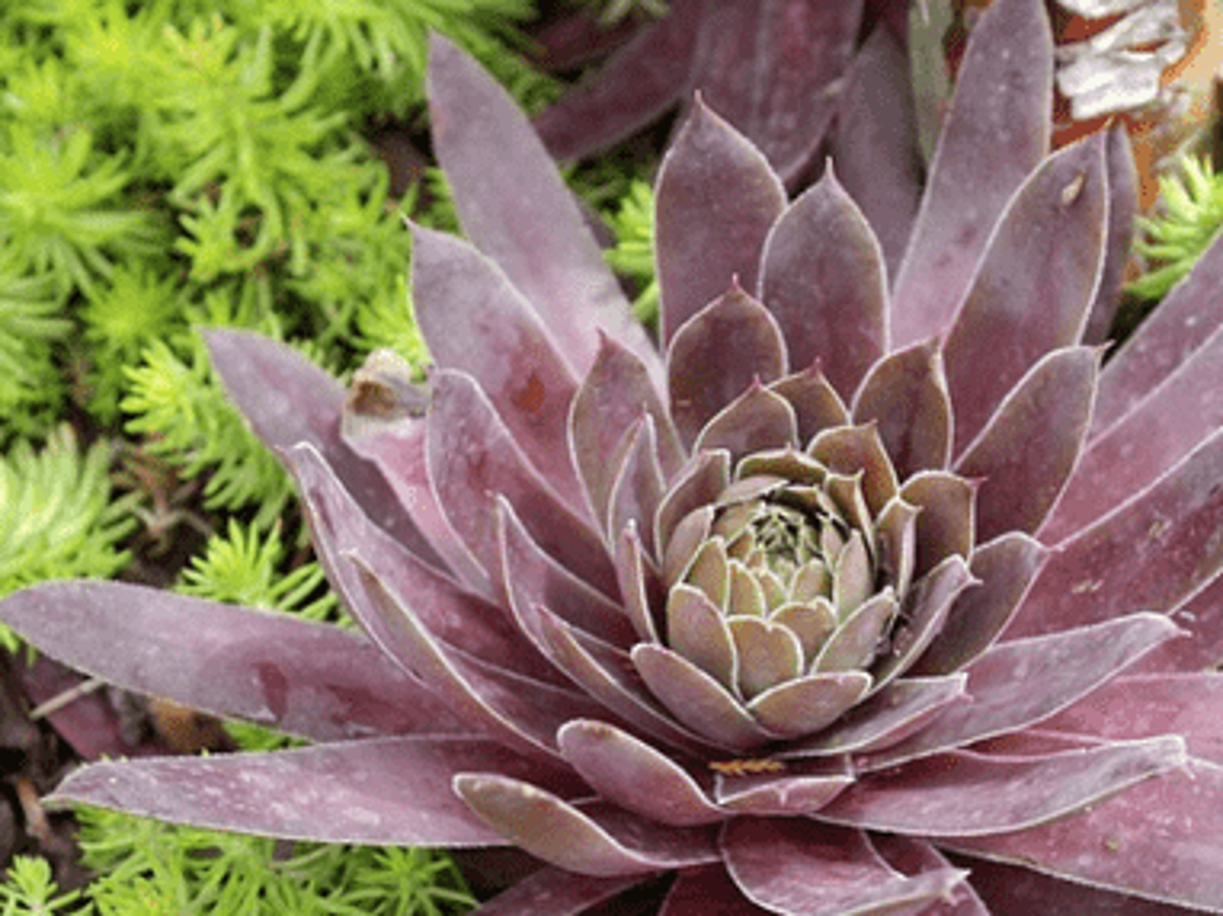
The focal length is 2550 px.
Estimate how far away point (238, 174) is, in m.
0.362
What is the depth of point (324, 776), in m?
0.284
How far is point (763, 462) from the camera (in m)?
0.304
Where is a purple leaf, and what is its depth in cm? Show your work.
Pixel: (312, 789)
Edges: (56, 795), (555, 776)
Span in the image = √((555 - 56)² + (795 - 776)²) = 499 px
Actual span ≈ 5.5 cm
Distance from the camera = focal length · actual span / span in the image = 2550 · 5.5 / 499 = 28.1 cm
